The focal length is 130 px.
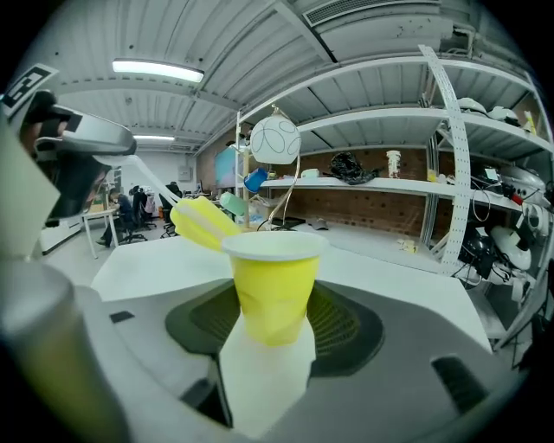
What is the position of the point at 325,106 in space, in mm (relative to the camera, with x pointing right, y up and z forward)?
(532, 1172, 1092)

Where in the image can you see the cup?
(272, 291)

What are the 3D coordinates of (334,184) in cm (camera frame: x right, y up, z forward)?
(39.2, 21.3, 80.3)

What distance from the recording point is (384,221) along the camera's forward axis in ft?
3.546

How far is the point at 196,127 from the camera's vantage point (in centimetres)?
319.1

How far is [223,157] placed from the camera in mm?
2242

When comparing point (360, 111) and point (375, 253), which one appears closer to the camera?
point (375, 253)

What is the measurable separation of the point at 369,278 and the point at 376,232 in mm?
1112

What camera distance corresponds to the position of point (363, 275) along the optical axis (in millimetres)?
230

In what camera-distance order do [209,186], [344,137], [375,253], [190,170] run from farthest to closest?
[190,170] > [209,186] > [344,137] > [375,253]

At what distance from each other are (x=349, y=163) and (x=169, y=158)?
242.25 inches

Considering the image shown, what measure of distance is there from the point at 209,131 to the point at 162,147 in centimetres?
204.6

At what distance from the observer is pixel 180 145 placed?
403.5cm

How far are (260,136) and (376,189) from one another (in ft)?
4.223

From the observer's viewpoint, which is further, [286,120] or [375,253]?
[375,253]

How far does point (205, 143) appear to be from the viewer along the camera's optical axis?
396.7cm

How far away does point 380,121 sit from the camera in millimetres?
595

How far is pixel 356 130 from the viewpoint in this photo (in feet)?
2.663
